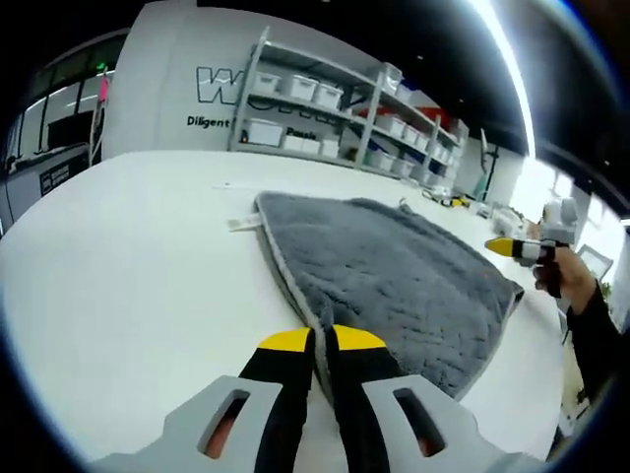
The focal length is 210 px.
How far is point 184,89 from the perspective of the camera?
1.705 m

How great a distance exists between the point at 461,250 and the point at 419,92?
4591mm

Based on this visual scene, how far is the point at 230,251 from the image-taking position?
18.8cm

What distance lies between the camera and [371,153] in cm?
336.8

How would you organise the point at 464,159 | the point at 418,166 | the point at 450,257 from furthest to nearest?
the point at 464,159
the point at 418,166
the point at 450,257

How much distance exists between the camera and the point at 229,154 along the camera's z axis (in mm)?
789

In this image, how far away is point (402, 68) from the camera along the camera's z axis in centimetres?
262.2

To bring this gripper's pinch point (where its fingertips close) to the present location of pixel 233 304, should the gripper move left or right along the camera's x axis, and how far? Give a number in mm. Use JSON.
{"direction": "left", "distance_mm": 57}

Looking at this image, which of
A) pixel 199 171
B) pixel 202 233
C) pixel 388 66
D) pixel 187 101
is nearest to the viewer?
pixel 202 233

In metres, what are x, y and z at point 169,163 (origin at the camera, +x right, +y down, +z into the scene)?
(-0.440, -0.215, 0.474)

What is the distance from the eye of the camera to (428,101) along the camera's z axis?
3408mm

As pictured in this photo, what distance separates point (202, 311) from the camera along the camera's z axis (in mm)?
117

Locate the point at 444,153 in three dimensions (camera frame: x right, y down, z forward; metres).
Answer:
(2.761, -1.815, 3.716)

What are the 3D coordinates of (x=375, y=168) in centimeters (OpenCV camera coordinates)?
(92.9, -111.0, 320.1)

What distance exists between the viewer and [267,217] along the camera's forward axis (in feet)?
0.796

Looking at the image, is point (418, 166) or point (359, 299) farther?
point (418, 166)

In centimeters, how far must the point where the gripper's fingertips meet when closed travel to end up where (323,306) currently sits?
1.1

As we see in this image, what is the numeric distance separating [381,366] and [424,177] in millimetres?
4464

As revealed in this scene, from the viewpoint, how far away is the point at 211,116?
82.69 inches

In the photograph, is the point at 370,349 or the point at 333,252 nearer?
the point at 370,349

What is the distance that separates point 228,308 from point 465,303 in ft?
0.699

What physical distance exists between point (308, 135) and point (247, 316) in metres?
3.213

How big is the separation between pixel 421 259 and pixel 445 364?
15.1cm

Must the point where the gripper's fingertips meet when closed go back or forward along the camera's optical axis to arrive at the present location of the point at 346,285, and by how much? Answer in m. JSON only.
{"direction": "forward", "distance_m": 0.038}

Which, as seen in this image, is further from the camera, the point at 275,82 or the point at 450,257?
the point at 275,82

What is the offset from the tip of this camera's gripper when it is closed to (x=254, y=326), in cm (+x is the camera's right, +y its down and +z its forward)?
(-3.9, 0.7, -0.4)

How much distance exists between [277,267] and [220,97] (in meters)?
2.867
